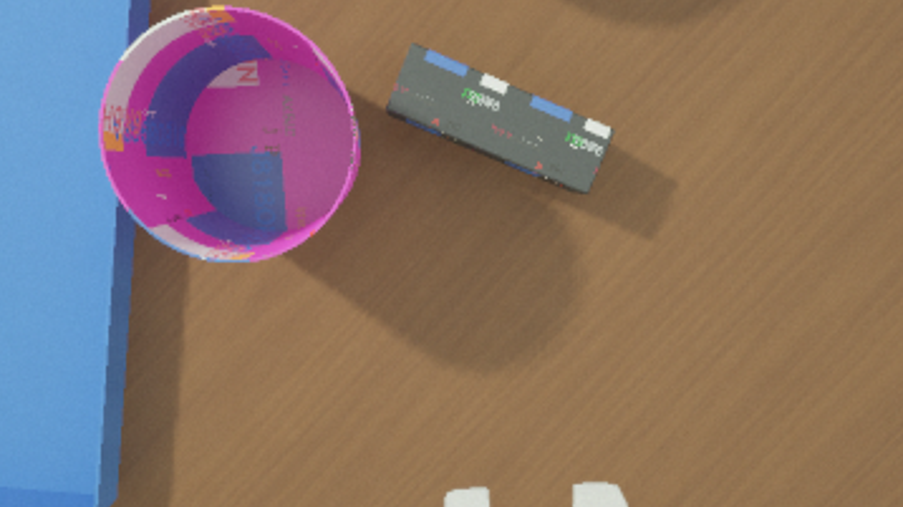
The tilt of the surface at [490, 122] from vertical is 90 degrees.
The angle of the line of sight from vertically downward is 7 degrees.
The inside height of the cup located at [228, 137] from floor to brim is 8.3 centimetres.
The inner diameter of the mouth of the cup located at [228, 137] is 9.2 centimetres.
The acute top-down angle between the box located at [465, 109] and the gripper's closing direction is 25 degrees.
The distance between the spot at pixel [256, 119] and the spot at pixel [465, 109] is 10.5 centimetres.
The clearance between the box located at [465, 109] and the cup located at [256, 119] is 1.4 centimetres.
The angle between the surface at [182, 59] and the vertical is 3 degrees.
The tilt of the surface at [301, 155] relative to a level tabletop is 0 degrees.
